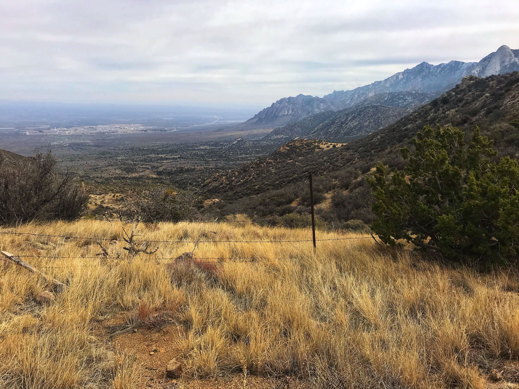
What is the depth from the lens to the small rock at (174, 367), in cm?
237.3
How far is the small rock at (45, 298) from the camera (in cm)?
346.1
